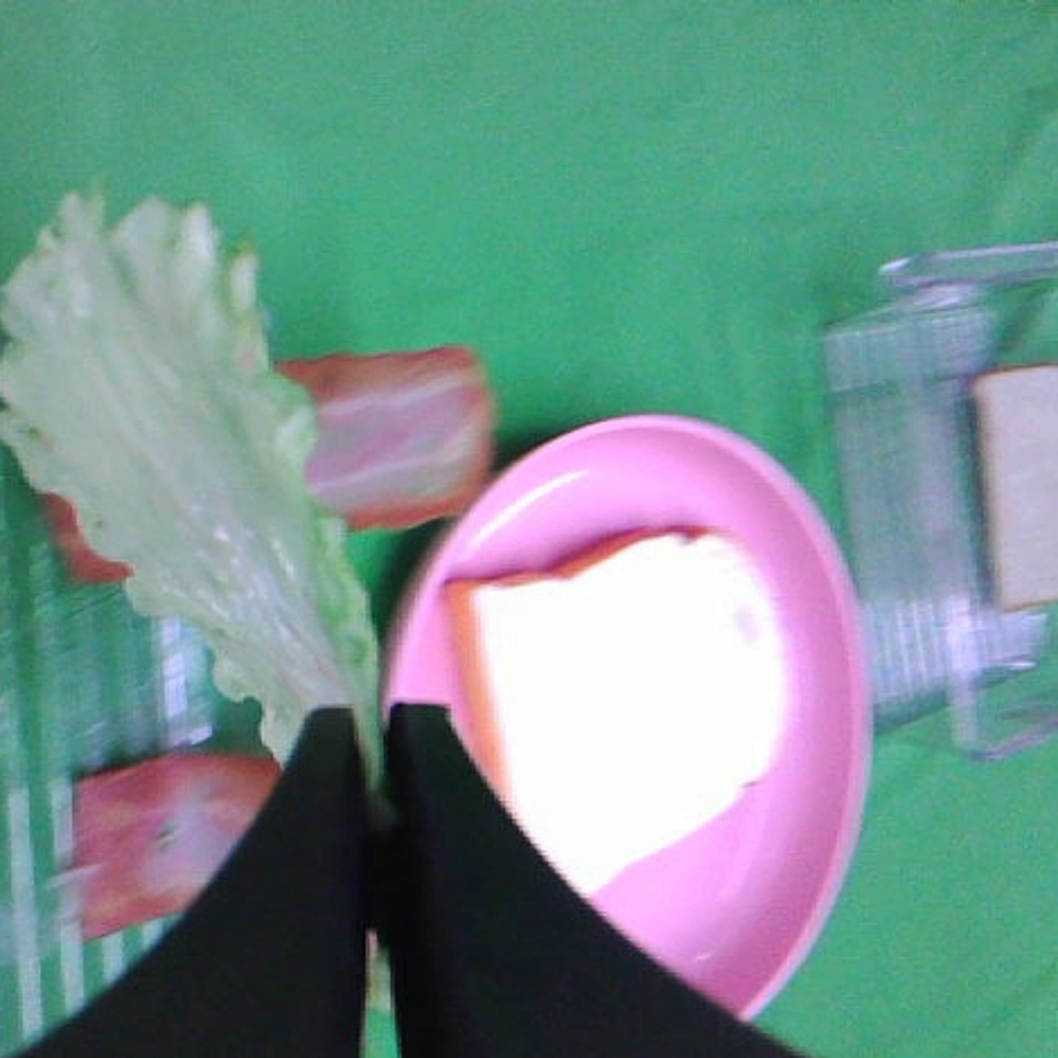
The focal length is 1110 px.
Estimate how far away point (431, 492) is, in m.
0.270
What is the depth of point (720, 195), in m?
0.449
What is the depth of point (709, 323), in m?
0.440
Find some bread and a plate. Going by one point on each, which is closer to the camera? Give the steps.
Bread: at (621, 671), depth: about 36.6 cm
Plate: at (729, 903), depth: about 40.7 cm
Comparison: 36.6 < 40.7
Closer to the camera: bread
